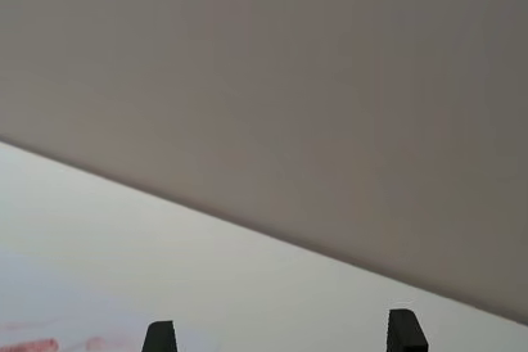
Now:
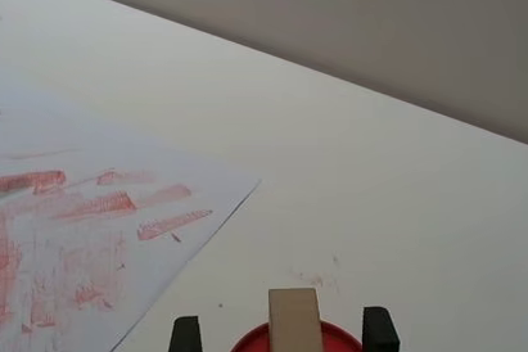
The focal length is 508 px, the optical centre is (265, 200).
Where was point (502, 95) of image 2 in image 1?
[413, 256]
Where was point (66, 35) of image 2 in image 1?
[48, 207]
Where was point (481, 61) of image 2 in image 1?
[394, 230]
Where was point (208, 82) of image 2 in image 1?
[175, 249]
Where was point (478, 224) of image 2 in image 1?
out of view
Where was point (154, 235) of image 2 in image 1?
out of view
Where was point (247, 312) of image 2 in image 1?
out of view
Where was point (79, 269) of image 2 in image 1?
out of view
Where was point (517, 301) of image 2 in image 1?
out of view
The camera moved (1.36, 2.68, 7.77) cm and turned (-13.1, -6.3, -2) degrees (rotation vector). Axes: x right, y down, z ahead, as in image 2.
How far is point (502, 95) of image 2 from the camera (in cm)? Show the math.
In image 1: (413, 256)
Lens distortion: small
With the camera's turn undone = (413, 256) rotated by (13.1, 6.3, 2) degrees = (476, 146)
Disparity in y = 146 − 95 = 51 px
Pixels from centre = 146 − 200 = -54 px
Depth = (focal length × move down − pixels from centre × move ahead) / disparity = (508 × 2.68 − (-54) × 7.77) / 51 = (1361.44 − (-419.58)) / 51 = 1781.02 / 51 = 34.9 cm
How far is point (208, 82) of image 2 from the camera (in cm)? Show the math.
In image 1: (175, 249)
Lens distortion: small
With the camera's turn undone = (175, 249) rotated by (13.1, 6.3, 2) degrees = (232, 130)
Disparity in y = 130 − 82 = 48 px
Pixels from centre = 130 − 200 = -70 px
Depth = (focal length × move down − pixels from centre × move ahead) / disparity = (508 × 2.68 − (-70) × 7.77) / 48 = (1361.44 − (-543.9)) / 48 = 1905.34 / 48 = 39.7 cm
